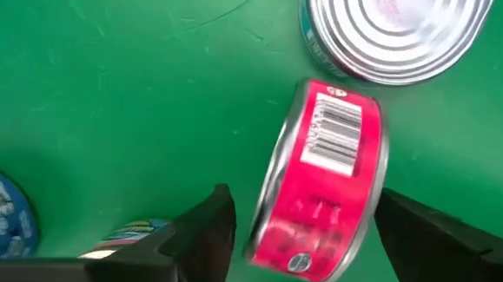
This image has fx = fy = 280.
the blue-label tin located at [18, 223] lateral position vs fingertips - Left: 16.3 centimeters
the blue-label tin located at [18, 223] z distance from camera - 16.1 centimeters
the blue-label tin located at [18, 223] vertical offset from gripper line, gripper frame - Down: 4.0 centimeters
